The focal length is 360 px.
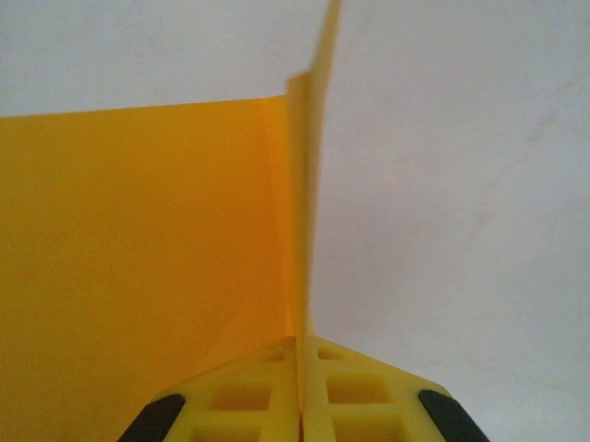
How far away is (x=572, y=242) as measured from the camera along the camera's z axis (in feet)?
0.64

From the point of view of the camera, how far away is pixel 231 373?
0.234 feet

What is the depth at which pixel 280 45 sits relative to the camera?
0.728ft

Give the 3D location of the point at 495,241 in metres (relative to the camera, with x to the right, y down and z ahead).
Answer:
(0.112, 0.012, 0.202)

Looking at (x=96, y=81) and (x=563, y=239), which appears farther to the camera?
(x=96, y=81)

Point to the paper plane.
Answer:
(139, 259)

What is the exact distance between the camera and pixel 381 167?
212 millimetres

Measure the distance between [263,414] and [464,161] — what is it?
188 millimetres

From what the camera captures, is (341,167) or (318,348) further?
(341,167)

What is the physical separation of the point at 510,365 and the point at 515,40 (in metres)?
0.18

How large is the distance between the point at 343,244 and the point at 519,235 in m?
0.10

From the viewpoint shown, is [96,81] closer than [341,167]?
No

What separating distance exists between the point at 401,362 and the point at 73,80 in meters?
0.28

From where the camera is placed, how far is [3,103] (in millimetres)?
258

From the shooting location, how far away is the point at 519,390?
0.657ft

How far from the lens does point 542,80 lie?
197 mm

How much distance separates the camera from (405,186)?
210mm

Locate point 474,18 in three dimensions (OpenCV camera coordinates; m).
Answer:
(0.101, -0.114, 0.203)
